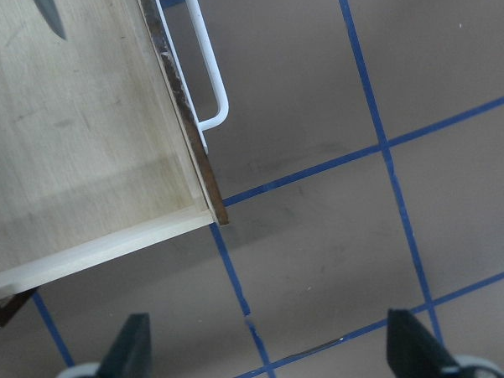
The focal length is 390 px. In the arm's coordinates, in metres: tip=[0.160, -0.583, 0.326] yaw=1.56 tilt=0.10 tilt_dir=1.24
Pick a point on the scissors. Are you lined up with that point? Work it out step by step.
Scissors: pixel (44, 8)
Going straight down, the gripper lands at: (222, 191)
Offset right in the image ≈ -0.106 m
Offset up in the image ≈ 0.142 m
Image right, in the arm's axes = (cos(yaw), sin(yaw)) = (cos(1.56), sin(1.56)) = (0.011, 1.000)
Image up, in the arm's axes = (-sin(yaw), cos(yaw)) = (-1.000, 0.011)
Move = offset right · image right + offset up · image up = -0.106 · (0.011, 1.000) + 0.142 · (-1.000, 0.011) = (-0.143, -0.104) m
New position = tip + move = (0.160, -0.583) + (-0.143, -0.104) = (0.017, -0.687) m
Length of the move = √((-0.143)² + (-0.104)²) = 0.177 m
Lined up (within 0.02 m)? 0.177 ≥ 0.02, so no
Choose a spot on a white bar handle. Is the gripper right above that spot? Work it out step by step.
White bar handle: pixel (191, 1)
Going straight down, the gripper lands at: (222, 191)
Offset right in the image ≈ -0.030 m
Offset up in the image ≈ 0.182 m
Image right, in the arm's axes = (cos(yaw), sin(yaw)) = (cos(1.56), sin(1.56)) = (0.011, 1.000)
Image up, in the arm's axes = (-sin(yaw), cos(yaw)) = (-1.000, 0.011)
Move = offset right · image right + offset up · image up = -0.030 · (0.011, 1.000) + 0.182 · (-1.000, 0.011) = (-0.182, -0.028) m
New position = tip + move = (0.160, -0.583) + (-0.182, -0.028) = (-0.022, -0.611) m
Length of the move = √((-0.182)² + (-0.028)²) = 0.184 m
Lined up (within 0.02 m)? 0.184 ≥ 0.02, so no
